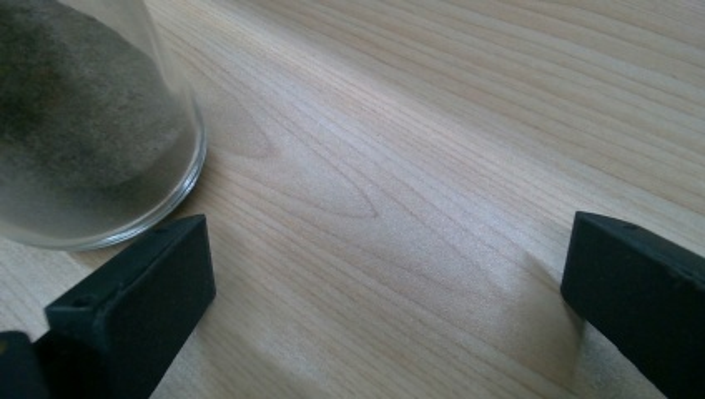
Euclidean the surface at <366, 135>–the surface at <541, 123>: 6.7cm
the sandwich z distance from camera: sandwich not found
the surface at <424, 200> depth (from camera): 12.2cm
